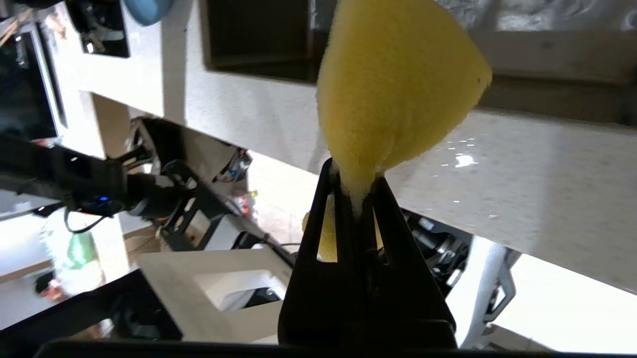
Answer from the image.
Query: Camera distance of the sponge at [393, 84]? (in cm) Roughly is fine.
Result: The z-distance from the camera to the sponge at [393, 84] is 9 centimetres.
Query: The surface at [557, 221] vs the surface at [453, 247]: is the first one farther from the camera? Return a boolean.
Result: false
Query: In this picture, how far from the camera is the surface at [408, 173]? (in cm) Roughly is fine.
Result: The photo places the surface at [408, 173] at a depth of 29 centimetres.
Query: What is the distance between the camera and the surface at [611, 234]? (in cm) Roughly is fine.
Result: In this image, the depth of the surface at [611, 234] is roughly 21 centimetres.
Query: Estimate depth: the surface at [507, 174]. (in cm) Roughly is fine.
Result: The camera depth at the surface at [507, 174] is 24 centimetres.
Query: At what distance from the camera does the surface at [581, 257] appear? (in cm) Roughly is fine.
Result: The distance between the camera and the surface at [581, 257] comes out to 22 centimetres.
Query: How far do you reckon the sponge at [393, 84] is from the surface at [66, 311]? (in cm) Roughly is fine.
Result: The estimated distance from the surface at [66, 311] to the sponge at [393, 84] is 32 centimetres.
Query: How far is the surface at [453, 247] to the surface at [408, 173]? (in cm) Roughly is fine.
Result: A string stretched from the surface at [453, 247] to the surface at [408, 173] would measure 77 centimetres.
